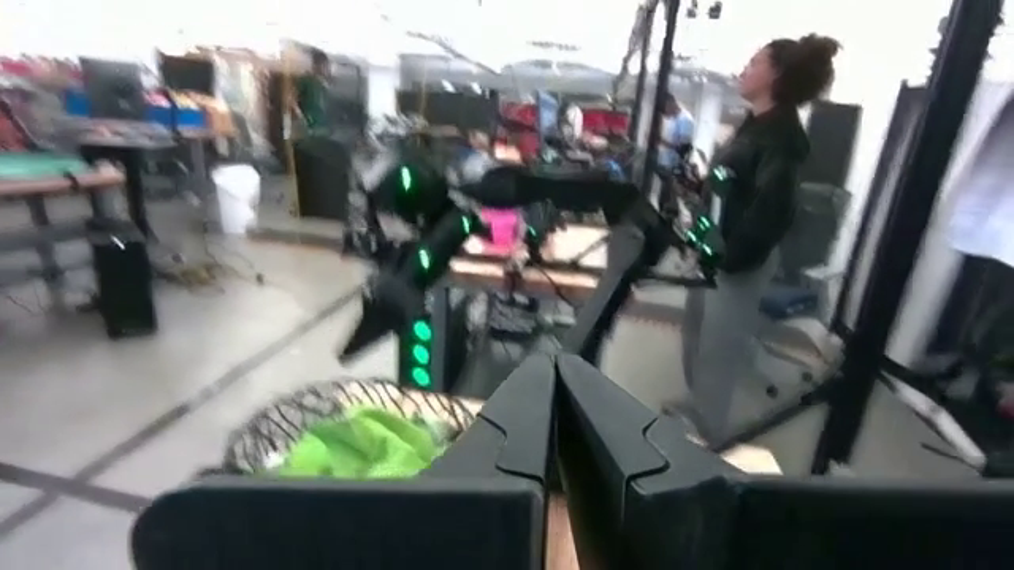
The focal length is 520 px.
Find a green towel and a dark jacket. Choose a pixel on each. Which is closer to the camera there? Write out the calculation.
Green towel: at (371, 444), depth: about 60.0 cm
Dark jacket: at (758, 160), depth: about 179.4 cm
Comparison: 60.0 < 179.4
Answer: green towel
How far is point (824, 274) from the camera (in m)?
2.896
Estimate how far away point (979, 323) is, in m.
2.631
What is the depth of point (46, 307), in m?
3.211
